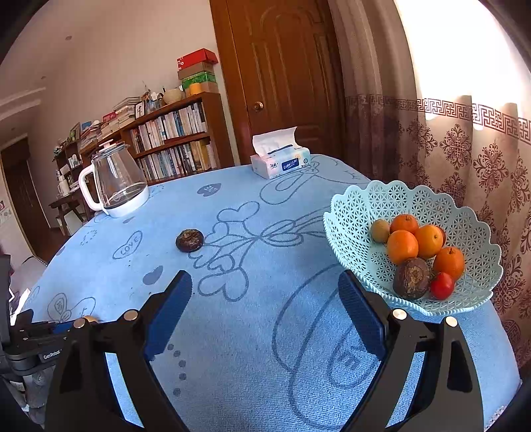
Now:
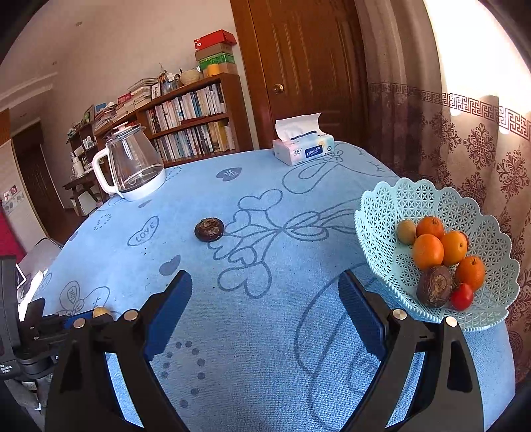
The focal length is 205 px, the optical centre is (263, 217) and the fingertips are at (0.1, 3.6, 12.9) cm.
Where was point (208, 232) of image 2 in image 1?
[188, 242]
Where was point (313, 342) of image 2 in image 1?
[291, 340]
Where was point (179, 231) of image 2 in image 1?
[161, 243]
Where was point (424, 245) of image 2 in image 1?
[397, 241]
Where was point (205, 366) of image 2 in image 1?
[186, 367]
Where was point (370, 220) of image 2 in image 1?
[342, 221]
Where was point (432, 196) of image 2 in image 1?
[405, 196]
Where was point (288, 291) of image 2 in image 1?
[265, 293]
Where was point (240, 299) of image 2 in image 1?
[219, 303]
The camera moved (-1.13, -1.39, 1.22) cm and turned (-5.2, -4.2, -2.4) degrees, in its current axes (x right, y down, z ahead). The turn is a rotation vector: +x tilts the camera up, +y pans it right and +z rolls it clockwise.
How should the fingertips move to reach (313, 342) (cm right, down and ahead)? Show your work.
Match in image 1: (291, 340)
Lens distortion: too large to triangulate
Estimated depth ≈ 14.5 cm
Right of the camera ≈ 4.2 cm
Down from the camera ≈ 10.5 cm
Offset = (right, down, depth) − fingertips = (4.2, 10.5, 14.5) − (0.1, 3.6, 12.9) = (4.1, 6.9, 1.6) cm
Is that point where the fingertips would close? no
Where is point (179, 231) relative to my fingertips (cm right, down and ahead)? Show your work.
Match in image 1: (161, 243)
Lens distortion: too large to triangulate
Estimated depth ≈ 31.7 cm
Right of the camera ≈ -13.9 cm
Down from the camera ≈ 2.2 cm
Offset = (right, down, depth) − fingertips = (-13.9, 2.2, 31.7) − (0.1, 3.6, 12.9) = (-14.0, -1.4, 18.8) cm
Is that point where the fingertips would close? no
